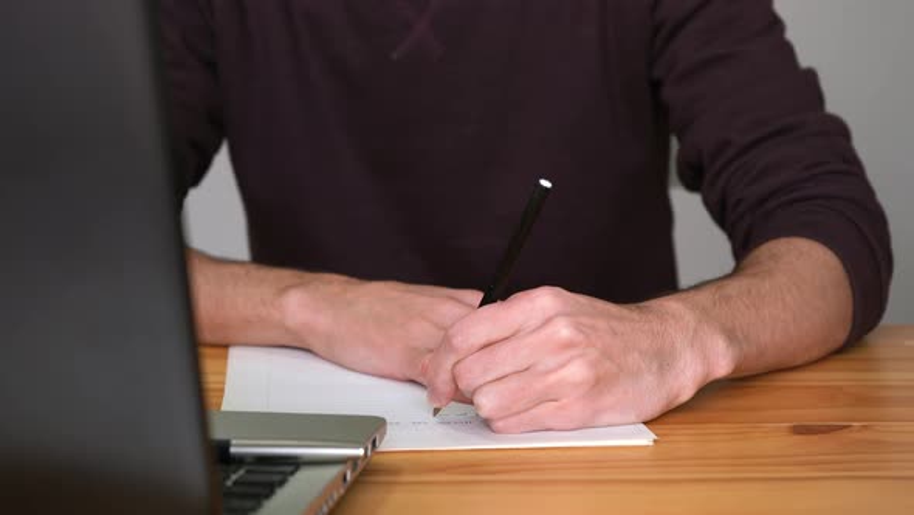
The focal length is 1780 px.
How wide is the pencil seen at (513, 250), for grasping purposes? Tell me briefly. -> Maybe 0.01 m.
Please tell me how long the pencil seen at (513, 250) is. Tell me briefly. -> Estimated 0.17 m.
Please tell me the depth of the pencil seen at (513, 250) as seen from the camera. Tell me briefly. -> The pencil seen at (513, 250) sits about 1.21 m away.
